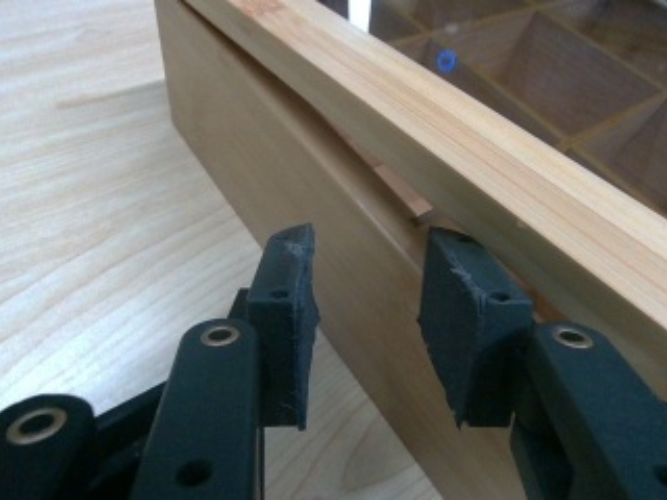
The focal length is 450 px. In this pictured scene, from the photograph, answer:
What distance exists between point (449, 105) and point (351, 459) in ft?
0.39

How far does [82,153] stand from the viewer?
212 mm

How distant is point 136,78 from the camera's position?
251 mm

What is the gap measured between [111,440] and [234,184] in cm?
14.3

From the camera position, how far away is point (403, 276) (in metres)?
0.10

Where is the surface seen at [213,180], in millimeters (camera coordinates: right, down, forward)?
(-56, -33, 212)

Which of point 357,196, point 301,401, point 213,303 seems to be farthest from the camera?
point 213,303

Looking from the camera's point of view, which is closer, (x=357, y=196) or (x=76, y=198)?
(x=357, y=196)

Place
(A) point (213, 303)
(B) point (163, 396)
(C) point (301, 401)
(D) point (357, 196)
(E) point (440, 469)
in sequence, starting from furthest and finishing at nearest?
1. (A) point (213, 303)
2. (E) point (440, 469)
3. (D) point (357, 196)
4. (C) point (301, 401)
5. (B) point (163, 396)

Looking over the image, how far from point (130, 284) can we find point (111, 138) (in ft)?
0.28

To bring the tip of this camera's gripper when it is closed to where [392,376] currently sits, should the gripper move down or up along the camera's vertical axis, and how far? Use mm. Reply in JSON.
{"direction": "down", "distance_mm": 31}

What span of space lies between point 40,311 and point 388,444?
0.14 m

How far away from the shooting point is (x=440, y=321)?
0.286 feet

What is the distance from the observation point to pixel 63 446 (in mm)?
52

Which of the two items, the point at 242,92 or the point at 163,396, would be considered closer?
the point at 163,396

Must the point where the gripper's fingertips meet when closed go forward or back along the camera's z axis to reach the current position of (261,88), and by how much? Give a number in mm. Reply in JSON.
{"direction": "forward", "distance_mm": 27}

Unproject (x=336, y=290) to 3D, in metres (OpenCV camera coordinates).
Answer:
(0.001, 0.014, 0.151)

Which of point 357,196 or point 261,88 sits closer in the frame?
point 357,196

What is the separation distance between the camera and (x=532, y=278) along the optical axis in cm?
8.4

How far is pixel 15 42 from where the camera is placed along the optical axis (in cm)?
25.3

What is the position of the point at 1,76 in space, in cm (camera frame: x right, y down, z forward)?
(-17.6, -9.2, 23.5)

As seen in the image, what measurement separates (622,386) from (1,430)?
7.8cm

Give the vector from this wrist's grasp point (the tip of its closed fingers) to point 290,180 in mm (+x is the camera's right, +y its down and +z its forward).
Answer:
(-22, -30, 32)

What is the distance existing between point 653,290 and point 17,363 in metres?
0.18

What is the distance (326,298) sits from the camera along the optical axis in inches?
6.39

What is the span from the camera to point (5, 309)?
16.3 centimetres

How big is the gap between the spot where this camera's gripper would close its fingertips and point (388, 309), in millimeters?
12
